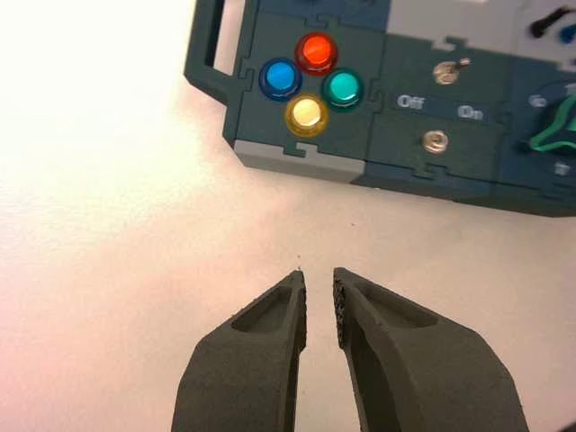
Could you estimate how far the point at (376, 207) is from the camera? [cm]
38.1 centimeters
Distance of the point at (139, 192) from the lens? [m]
0.381 meters
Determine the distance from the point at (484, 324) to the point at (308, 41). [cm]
31.0 centimeters
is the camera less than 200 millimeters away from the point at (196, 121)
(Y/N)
N
